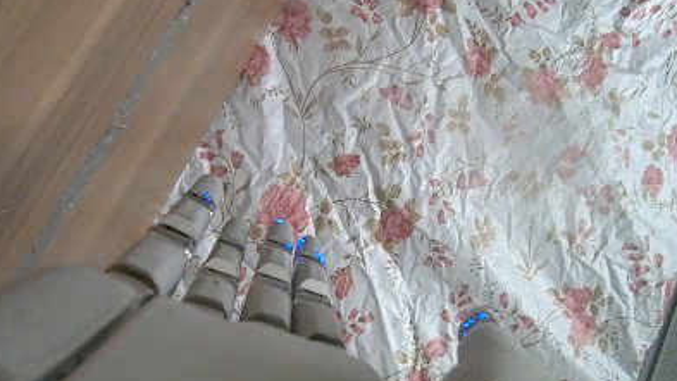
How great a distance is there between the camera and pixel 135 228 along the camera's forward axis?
445mm

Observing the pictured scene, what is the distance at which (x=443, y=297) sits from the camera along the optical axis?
610mm

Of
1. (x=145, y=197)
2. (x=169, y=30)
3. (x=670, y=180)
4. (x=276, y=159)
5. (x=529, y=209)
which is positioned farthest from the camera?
(x=670, y=180)

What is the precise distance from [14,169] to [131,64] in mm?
97

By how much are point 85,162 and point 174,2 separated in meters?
0.12

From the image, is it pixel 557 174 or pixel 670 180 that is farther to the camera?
pixel 670 180

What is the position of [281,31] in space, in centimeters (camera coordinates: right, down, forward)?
(-8.6, -21.4, 59.5)

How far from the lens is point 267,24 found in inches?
22.56

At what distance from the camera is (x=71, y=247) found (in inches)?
11.84

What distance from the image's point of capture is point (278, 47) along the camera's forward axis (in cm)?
59.2

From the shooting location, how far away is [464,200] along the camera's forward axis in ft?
2.04

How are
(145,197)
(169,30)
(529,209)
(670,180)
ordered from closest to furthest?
(169,30) → (145,197) → (529,209) → (670,180)

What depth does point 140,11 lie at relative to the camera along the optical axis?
0.24 m

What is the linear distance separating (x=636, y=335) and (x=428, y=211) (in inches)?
17.23

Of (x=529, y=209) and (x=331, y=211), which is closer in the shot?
(x=331, y=211)

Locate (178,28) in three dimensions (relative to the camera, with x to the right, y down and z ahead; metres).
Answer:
(-0.120, -0.110, 0.297)

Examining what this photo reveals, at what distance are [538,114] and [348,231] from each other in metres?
0.36

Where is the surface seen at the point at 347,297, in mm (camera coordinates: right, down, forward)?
(12, 150, 568)

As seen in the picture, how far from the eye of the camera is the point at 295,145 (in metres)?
0.58

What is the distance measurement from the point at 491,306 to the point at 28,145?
2.022ft

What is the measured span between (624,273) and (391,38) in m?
0.53

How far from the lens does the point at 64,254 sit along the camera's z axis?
11.62 inches

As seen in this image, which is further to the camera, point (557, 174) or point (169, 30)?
point (557, 174)
